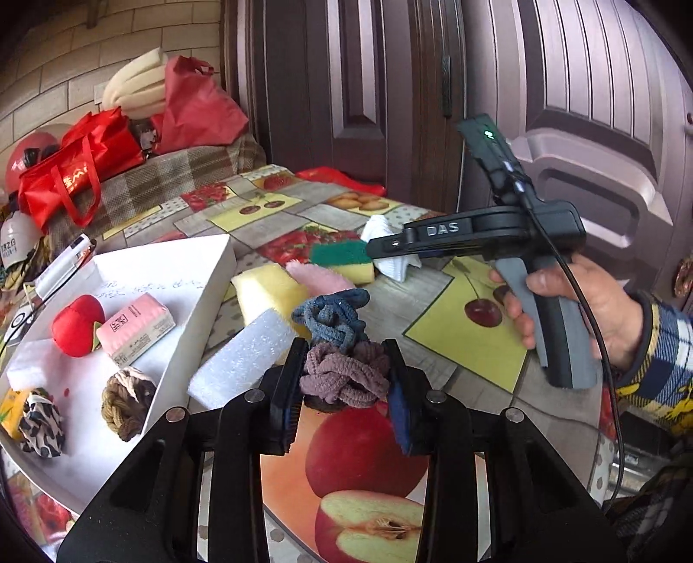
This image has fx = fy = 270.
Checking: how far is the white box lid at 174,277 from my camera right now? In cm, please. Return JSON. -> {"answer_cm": 28}
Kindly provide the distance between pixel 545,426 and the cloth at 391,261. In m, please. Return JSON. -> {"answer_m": 0.19}
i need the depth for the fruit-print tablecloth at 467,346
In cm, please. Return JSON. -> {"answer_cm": 19}
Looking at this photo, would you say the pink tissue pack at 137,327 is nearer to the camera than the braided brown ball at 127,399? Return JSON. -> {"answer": false}
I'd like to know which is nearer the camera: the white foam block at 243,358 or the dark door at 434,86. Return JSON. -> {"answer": "white foam block"}
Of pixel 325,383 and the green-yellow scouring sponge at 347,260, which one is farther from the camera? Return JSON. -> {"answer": "green-yellow scouring sponge at 347,260"}
